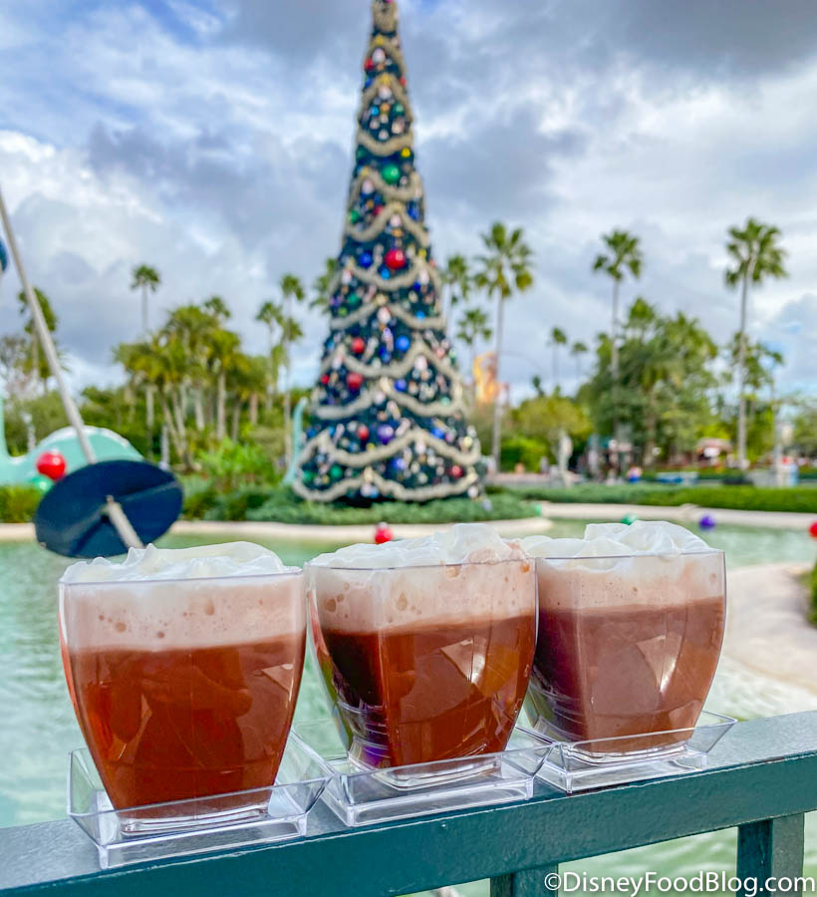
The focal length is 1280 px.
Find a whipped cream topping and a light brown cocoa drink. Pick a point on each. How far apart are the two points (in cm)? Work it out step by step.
Whipped cream topping: pixel (181, 598), depth: about 32.0 cm
Light brown cocoa drink: pixel (184, 672), depth: about 32.0 cm
Gap across the image: about 1.8 cm
Depth gap = 32.0 - 32.0 = 0.0 cm
Distance = sqrt(gap across the image^2 + depth gap^2) = sqrt(1.8^2 + 0.0^2) = 1.8 cm
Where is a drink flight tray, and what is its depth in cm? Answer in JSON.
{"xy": [195, 813], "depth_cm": 32.5}
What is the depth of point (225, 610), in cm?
32.2
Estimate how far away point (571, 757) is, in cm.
35.0
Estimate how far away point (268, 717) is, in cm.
32.8
